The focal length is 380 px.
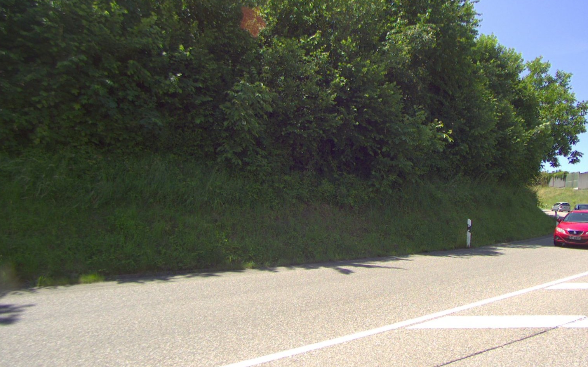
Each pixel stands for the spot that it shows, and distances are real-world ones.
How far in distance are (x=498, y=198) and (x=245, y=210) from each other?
53.3 ft

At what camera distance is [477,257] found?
10.4 m

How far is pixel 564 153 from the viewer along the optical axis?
35.9 metres

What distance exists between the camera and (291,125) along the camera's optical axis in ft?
41.6

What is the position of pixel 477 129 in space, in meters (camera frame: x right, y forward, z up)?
(9.31, 19.01, 2.64)

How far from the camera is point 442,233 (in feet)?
47.5

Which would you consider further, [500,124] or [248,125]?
[500,124]

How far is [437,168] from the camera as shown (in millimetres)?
18700

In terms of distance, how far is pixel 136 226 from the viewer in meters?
8.85

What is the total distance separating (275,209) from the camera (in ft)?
37.1

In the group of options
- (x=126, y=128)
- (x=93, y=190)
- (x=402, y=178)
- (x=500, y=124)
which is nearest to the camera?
(x=93, y=190)

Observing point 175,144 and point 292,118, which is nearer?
point 175,144

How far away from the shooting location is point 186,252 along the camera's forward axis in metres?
8.77

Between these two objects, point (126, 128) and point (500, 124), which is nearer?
point (126, 128)

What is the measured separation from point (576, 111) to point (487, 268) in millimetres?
34095

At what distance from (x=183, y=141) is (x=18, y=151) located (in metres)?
4.07

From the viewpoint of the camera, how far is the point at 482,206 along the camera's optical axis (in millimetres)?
19018

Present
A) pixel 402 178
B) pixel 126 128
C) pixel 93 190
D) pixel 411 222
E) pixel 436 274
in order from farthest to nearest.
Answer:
pixel 402 178
pixel 411 222
pixel 126 128
pixel 93 190
pixel 436 274

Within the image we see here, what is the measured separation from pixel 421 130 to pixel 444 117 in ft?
18.8

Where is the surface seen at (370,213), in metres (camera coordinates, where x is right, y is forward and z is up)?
(2.75, 13.49, -1.05)

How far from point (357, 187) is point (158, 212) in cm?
707

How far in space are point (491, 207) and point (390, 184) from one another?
285 inches

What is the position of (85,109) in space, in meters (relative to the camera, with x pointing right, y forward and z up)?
(-5.49, 10.56, 1.87)
